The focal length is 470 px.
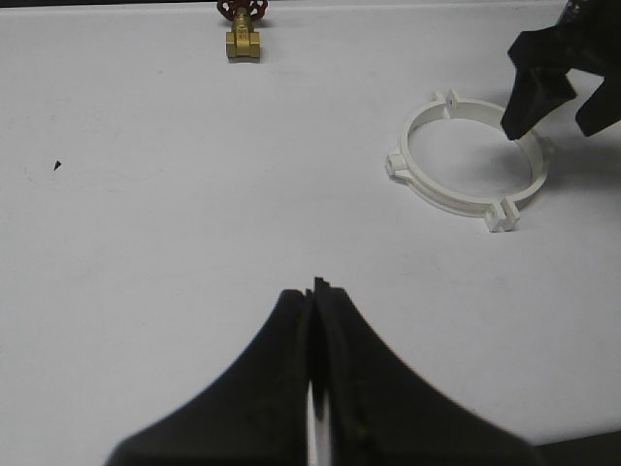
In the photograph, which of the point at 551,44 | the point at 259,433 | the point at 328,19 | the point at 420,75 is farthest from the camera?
the point at 328,19

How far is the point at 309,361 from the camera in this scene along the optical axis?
10.5 centimetres

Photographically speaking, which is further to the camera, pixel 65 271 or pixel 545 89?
pixel 65 271

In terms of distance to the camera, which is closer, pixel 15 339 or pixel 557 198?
pixel 15 339

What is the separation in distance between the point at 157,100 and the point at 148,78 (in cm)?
3.4

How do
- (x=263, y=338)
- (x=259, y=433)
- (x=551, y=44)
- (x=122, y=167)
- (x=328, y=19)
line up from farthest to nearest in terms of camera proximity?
1. (x=328, y=19)
2. (x=122, y=167)
3. (x=551, y=44)
4. (x=263, y=338)
5. (x=259, y=433)

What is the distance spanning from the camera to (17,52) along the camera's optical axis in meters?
0.483

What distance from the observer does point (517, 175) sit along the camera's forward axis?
431 millimetres

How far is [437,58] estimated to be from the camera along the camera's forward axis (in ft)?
1.701

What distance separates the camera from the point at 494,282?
1.205 feet

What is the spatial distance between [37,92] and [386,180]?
33.7cm

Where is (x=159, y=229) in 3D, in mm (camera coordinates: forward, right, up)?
(376, -120, -14)

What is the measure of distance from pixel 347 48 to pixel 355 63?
2.6 centimetres

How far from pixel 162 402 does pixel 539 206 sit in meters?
0.335

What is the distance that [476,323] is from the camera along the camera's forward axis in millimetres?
347

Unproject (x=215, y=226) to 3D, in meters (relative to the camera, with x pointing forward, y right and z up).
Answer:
(0.381, -0.076, -0.012)

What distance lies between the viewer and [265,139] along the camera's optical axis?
43.8cm

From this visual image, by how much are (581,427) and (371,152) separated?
0.261 metres

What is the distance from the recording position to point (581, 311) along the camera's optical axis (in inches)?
14.07

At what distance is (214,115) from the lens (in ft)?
1.481

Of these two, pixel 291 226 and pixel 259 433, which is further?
pixel 291 226

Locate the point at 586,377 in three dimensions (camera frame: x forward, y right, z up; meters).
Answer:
(0.329, 0.189, -0.114)

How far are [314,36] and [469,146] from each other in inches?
8.32
